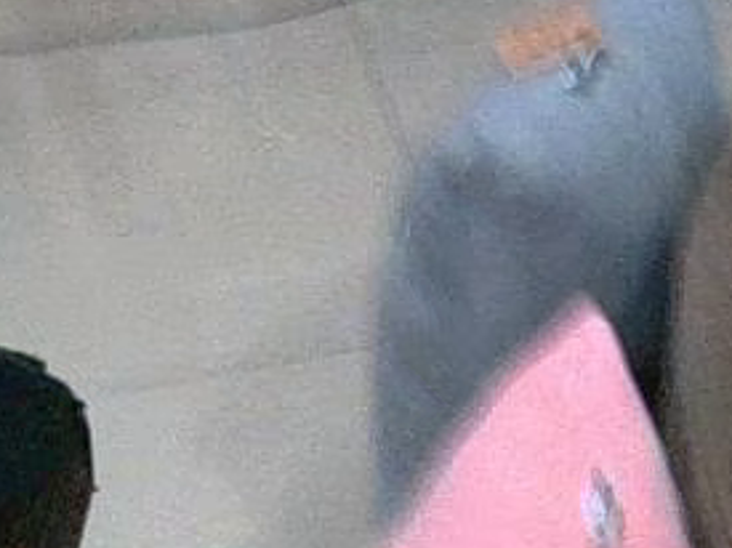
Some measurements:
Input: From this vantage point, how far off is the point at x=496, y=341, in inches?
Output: Around 17.3 in.
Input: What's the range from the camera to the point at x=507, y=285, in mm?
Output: Roughly 426 mm.
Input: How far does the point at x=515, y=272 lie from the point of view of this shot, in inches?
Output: 16.6 in.
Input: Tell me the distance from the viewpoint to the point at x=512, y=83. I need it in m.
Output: Looks like 0.434 m.
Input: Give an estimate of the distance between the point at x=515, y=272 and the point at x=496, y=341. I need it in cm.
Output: 3.4 cm
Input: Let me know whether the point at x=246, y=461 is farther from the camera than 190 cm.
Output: no
